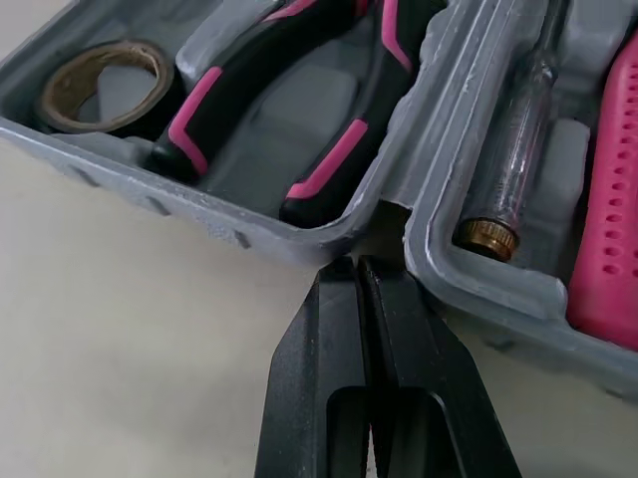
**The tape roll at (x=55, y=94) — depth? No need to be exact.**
122 mm

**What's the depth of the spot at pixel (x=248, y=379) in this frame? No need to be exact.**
93 mm

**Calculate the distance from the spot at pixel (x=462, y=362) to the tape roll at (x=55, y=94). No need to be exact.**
138 mm

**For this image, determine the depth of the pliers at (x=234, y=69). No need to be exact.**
117 mm

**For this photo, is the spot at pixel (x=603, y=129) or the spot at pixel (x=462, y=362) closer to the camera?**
the spot at pixel (x=462, y=362)

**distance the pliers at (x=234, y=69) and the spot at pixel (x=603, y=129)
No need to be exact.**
104 mm

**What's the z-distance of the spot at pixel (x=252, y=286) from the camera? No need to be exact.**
102 mm

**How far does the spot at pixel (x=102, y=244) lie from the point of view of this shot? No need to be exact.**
110 mm

